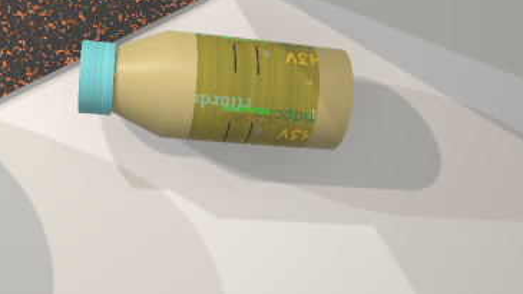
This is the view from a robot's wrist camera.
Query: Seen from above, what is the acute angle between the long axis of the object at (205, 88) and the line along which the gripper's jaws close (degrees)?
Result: 6
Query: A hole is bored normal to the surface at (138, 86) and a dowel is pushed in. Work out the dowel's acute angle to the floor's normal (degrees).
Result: 24
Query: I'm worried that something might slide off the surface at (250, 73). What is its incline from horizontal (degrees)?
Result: 22
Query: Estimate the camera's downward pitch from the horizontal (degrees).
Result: 75
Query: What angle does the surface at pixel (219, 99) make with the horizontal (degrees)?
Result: 8
